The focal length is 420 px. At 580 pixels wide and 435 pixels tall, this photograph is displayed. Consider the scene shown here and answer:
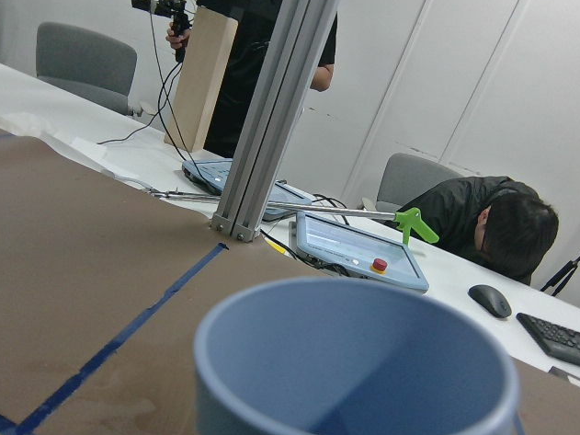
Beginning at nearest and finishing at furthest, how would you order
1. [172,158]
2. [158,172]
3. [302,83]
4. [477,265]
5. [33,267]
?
[33,267]
[302,83]
[158,172]
[172,158]
[477,265]

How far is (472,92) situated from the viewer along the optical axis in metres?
2.251

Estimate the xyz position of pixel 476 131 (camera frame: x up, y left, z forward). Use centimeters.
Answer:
(46.8, -101.0, 229.7)

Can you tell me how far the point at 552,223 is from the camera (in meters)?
1.211

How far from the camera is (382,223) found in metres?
1.238

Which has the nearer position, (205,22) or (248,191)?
(248,191)

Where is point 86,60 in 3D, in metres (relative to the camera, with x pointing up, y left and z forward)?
(0.739, 0.954, 1.991)

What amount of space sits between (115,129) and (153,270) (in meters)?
0.893

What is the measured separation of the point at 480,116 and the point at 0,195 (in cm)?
229.0

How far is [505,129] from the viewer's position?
7.422 feet

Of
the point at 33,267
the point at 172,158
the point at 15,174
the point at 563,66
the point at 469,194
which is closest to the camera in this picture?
the point at 33,267

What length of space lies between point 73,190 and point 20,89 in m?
0.913

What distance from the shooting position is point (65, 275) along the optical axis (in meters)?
0.423

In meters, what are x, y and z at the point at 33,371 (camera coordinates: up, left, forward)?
(-0.114, 0.190, 0.314)

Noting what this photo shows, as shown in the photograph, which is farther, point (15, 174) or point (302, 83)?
point (15, 174)

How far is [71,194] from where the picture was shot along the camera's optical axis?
1.887 feet

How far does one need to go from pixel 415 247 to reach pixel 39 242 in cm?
97.7

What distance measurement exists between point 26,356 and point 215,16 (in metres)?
1.071

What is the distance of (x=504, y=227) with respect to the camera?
1243mm

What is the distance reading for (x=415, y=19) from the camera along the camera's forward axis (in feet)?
7.279

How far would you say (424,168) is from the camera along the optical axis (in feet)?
6.484

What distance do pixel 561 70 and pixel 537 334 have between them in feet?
5.816

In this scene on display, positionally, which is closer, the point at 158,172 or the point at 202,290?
the point at 202,290
